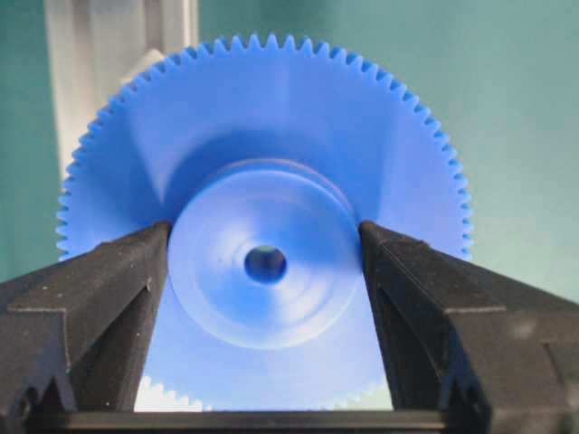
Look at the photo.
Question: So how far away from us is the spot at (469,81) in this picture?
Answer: 28.4 centimetres

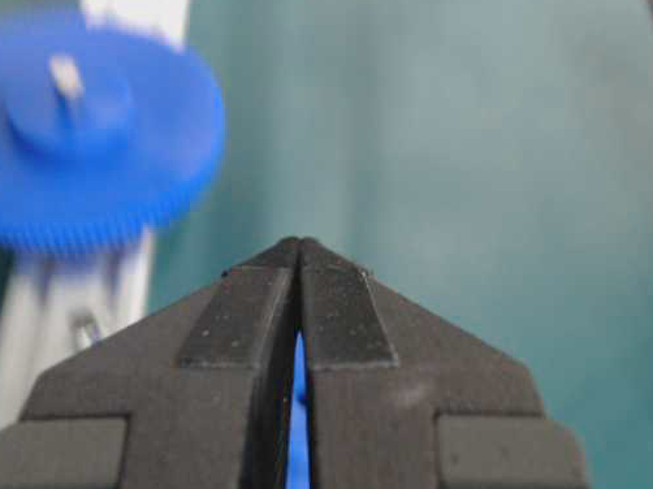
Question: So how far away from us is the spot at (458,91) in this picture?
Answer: 53.4 centimetres

